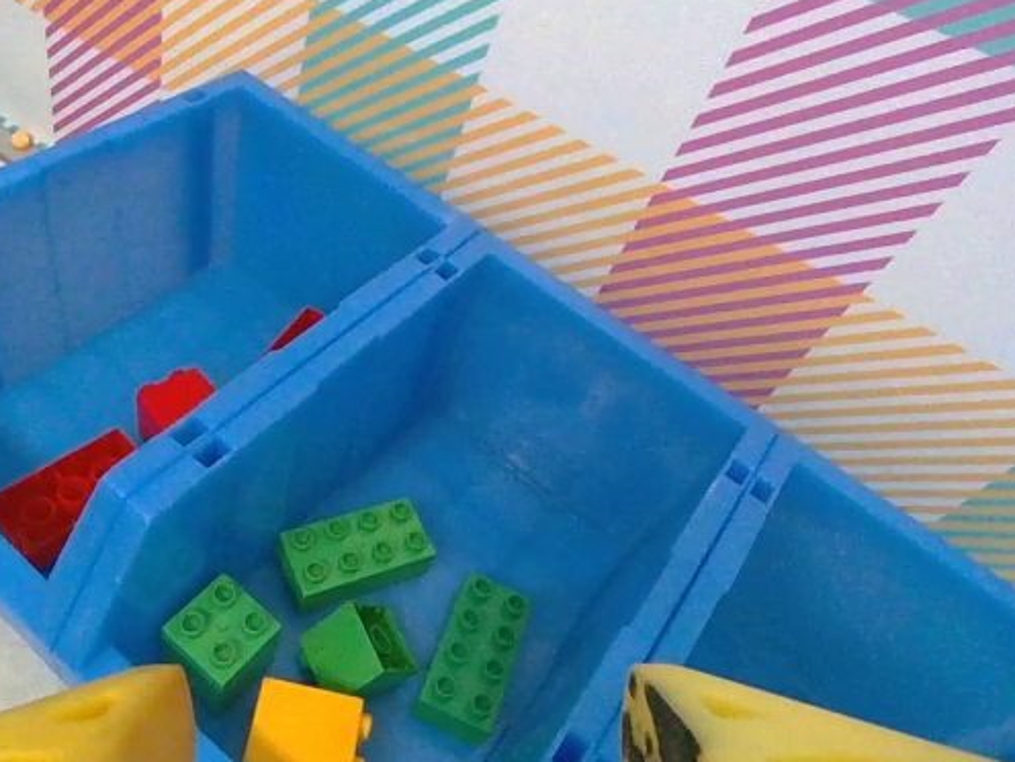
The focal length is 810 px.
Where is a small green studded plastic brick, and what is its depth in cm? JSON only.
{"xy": [461, 697], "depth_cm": 32.1}
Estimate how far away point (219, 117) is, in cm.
38.8
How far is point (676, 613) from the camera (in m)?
0.263
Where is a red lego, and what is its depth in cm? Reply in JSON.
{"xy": [166, 400], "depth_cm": 36.1}
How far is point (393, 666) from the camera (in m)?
0.335
